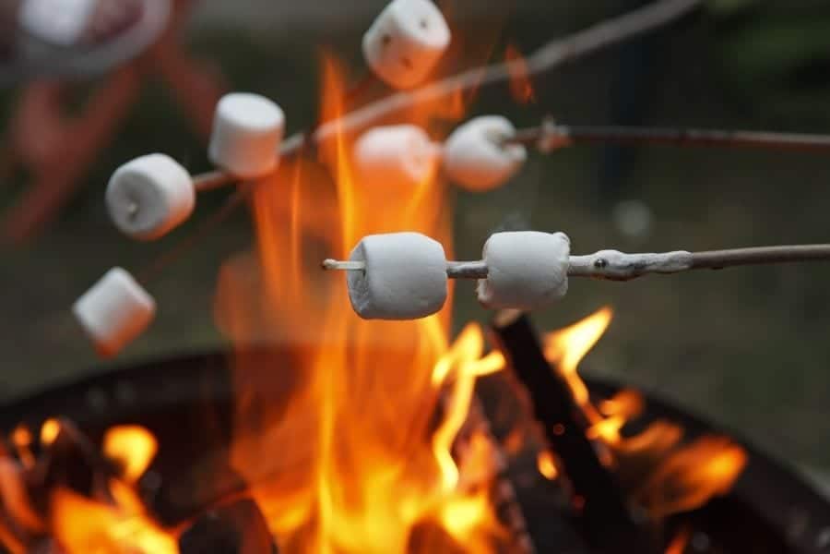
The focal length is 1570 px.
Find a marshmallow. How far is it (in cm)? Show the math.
Location: (398, 277)
Opposite edges: (349, 287), (445, 267)
Size in the image = √((445 − 349)² + (287 − 267)²) = 98 px
Real size ≈ 2.9 cm
Distance from the camera = focal length × real size ÷ size in the image = 1570 × 2.9 ÷ 98 = 46.5 cm
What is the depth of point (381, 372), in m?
0.670
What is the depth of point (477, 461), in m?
0.628
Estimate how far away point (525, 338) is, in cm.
60.2
